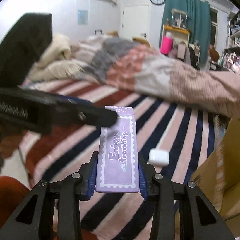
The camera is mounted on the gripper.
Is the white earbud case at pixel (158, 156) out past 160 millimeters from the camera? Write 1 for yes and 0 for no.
1
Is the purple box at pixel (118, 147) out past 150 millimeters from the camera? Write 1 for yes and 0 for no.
0
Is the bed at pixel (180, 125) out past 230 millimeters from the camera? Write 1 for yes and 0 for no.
1
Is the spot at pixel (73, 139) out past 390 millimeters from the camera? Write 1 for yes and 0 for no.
0
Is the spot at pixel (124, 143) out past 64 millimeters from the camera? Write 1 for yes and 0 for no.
1
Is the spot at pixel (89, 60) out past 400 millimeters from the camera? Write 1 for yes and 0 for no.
1
